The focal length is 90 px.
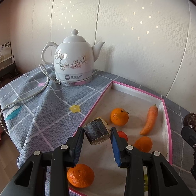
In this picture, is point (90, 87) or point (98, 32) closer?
point (90, 87)

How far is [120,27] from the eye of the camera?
29.7 cm

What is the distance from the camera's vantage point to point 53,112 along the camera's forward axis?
0.643 ft

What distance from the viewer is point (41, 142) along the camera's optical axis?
0.437 feet

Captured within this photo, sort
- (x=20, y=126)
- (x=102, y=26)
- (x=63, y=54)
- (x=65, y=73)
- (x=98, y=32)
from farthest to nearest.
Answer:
(x=98, y=32) → (x=102, y=26) → (x=65, y=73) → (x=63, y=54) → (x=20, y=126)

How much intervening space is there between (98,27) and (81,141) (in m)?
0.450

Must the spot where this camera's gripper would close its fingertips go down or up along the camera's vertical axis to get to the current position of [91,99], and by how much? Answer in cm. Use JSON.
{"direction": "up", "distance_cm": 4.1}

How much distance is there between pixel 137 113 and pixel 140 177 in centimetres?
20.8

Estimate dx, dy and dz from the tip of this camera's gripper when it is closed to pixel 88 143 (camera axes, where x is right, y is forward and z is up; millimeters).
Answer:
(-16, 30, -39)

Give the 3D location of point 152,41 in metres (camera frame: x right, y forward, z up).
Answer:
(0.210, 0.262, 0.221)

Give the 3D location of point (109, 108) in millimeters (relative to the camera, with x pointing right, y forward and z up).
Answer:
(30, 235, -28)

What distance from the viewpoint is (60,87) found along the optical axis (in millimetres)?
302

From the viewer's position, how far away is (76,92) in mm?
279

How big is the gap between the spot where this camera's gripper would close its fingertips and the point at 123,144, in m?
0.055

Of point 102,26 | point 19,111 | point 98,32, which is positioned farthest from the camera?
point 98,32

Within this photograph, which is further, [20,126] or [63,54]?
[63,54]

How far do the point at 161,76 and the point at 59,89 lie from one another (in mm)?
394

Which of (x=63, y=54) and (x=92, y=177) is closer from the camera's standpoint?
(x=92, y=177)

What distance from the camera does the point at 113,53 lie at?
378 mm

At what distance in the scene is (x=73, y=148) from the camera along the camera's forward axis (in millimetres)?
71

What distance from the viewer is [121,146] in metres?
0.075

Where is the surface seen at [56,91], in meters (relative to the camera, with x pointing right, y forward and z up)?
(-0.131, 0.271, 0.023)

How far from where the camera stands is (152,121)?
0.615 ft

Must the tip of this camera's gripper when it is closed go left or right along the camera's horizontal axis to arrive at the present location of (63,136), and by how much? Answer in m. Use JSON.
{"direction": "left", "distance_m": 0.065}

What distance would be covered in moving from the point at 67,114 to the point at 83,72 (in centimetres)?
15.5

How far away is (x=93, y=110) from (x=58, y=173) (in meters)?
0.163

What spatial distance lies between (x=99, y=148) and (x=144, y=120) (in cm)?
13.9
